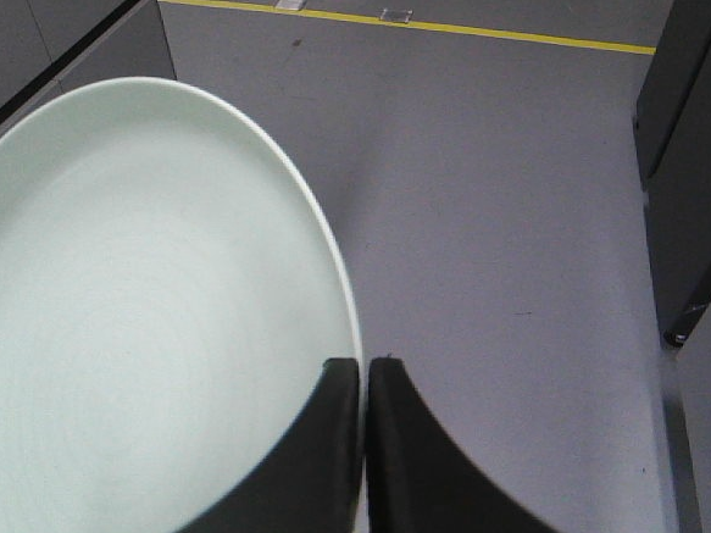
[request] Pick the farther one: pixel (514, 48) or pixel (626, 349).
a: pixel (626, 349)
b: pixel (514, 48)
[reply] b
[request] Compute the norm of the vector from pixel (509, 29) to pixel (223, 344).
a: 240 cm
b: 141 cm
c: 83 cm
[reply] a
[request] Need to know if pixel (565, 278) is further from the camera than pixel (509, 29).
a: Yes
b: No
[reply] b
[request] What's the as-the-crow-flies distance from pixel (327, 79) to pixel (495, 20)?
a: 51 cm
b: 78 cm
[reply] b
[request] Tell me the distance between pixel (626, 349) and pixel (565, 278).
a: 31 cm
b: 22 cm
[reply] b
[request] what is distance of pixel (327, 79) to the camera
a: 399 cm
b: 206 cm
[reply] b
